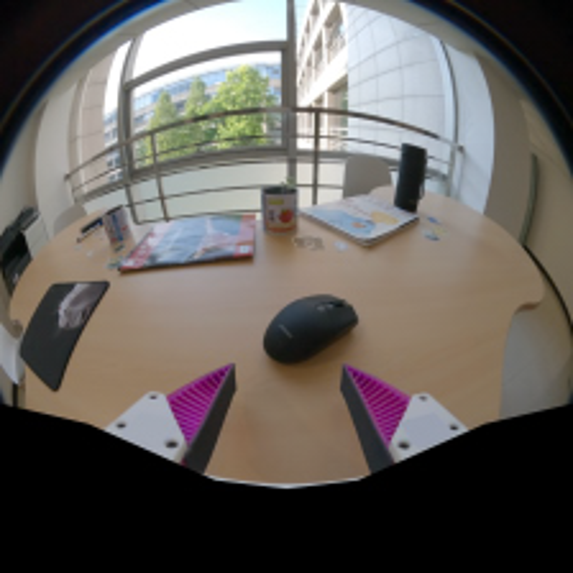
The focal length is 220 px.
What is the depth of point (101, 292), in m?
0.296
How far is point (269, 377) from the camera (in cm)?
20.8
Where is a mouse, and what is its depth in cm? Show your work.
Location: (305, 326)
Opposite edges: (267, 352), (344, 300)
Span in pixels = sqrt((344 - 267)^2 + (352 - 300)^2) = 93 px
Physical span ≈ 10.0 cm
Distance from the camera = focal length * physical span / span in pixels = 220 * 10.0 / 93 = 23.7 cm
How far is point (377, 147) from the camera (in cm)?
145.3
